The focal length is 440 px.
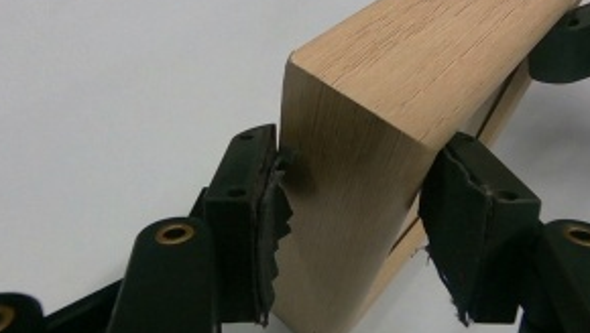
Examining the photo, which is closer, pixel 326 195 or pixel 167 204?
pixel 326 195

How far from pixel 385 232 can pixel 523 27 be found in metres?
0.056

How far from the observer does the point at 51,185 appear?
0.651ft

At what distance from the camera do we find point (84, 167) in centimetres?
20.6

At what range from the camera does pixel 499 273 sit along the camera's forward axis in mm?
72

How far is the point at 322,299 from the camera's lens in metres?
0.129

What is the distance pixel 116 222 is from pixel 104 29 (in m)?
0.135

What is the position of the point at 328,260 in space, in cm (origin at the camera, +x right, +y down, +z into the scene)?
(0.8, 2.3, 11.0)

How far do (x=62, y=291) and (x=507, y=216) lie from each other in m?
0.164

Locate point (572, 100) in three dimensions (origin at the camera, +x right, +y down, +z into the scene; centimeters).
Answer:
(17.5, -4.2, 26.9)

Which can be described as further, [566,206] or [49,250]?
[566,206]

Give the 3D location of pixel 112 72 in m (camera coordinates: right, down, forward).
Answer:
(-0.100, -0.052, 0.244)

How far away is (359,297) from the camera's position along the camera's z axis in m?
0.120

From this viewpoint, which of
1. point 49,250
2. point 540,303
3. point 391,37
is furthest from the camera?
point 49,250

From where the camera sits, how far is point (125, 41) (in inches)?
10.25

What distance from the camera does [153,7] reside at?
0.283 m

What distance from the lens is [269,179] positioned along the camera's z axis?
88 mm

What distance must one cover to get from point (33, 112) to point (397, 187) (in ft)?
0.676

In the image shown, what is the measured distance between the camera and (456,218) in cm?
8.0

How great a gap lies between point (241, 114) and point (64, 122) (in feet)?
0.284

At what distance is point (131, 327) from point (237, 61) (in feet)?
0.726

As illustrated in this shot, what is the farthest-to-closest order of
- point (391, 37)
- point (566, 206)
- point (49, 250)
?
point (566, 206) > point (49, 250) > point (391, 37)
